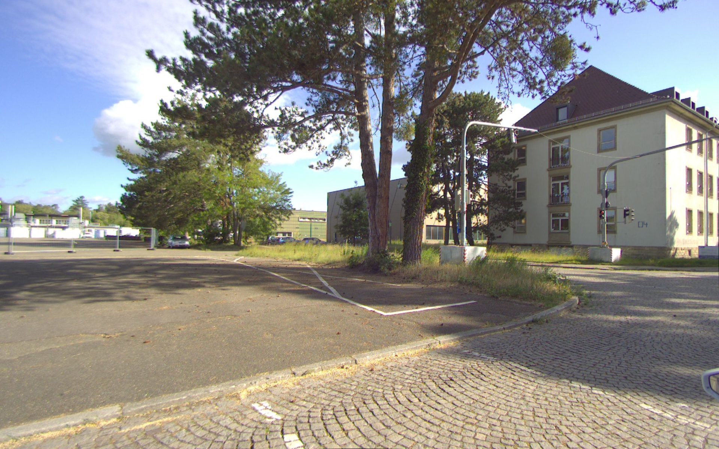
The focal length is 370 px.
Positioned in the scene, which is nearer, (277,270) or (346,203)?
(277,270)

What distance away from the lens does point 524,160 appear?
39.0 meters

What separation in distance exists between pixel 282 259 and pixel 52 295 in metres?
9.73

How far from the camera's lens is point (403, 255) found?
45.2 ft

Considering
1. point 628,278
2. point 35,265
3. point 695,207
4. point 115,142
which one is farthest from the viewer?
point 115,142

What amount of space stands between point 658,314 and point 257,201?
125 feet

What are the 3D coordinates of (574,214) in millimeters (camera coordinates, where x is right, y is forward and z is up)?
(19997, 34724, 1116)

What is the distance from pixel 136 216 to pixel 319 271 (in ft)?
139

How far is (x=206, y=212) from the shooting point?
3855cm

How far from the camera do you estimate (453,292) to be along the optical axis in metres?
8.90

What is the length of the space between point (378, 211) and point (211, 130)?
259 inches

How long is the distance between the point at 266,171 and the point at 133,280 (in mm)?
31567

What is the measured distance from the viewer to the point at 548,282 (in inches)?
389

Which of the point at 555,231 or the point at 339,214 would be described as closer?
the point at 555,231

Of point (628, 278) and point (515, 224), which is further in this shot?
point (515, 224)

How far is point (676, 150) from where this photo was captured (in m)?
31.1

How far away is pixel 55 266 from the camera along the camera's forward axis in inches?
451

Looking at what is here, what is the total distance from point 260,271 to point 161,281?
3.10 metres

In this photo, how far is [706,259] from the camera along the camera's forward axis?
24.9 metres

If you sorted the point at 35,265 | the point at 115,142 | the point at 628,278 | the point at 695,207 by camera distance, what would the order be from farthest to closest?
the point at 115,142 > the point at 695,207 > the point at 628,278 > the point at 35,265

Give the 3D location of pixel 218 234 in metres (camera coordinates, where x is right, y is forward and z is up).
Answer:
(-16.13, 41.30, -0.82)

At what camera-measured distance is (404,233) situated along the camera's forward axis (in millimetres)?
13792

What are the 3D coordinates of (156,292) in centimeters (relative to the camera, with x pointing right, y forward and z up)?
(-448, 804, -138)
